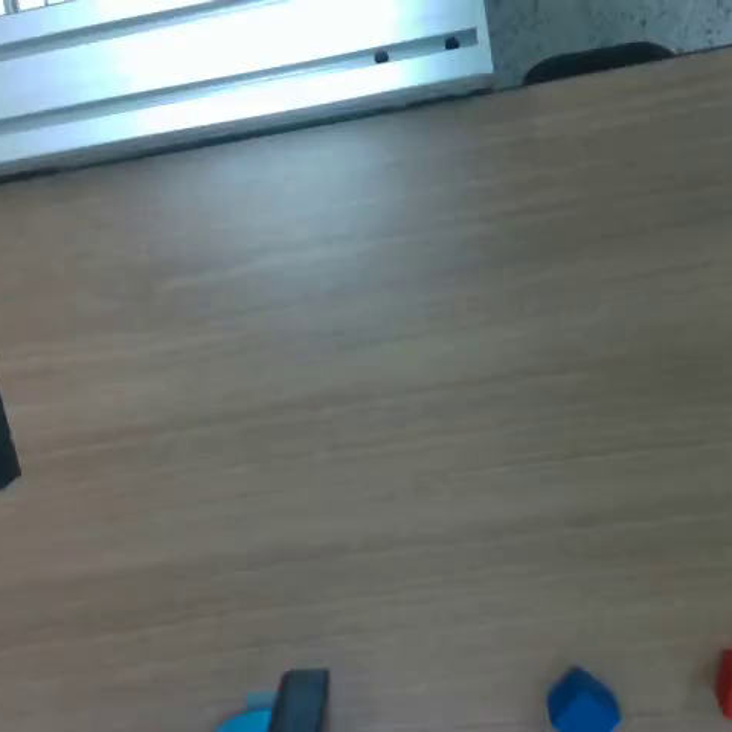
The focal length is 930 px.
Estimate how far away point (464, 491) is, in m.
0.481
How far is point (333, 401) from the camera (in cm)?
47.7
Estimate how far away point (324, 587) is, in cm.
49.9
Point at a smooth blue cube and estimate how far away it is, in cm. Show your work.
Location: (583, 705)
Edge pixels: (548, 699), (615, 699)
Span in the image = 615 − 548 = 67 px
Actual span ≈ 3.4 cm
Depth = focal length × actual span ÷ span in the image = 930 × 3.4 ÷ 67 = 47.2 cm
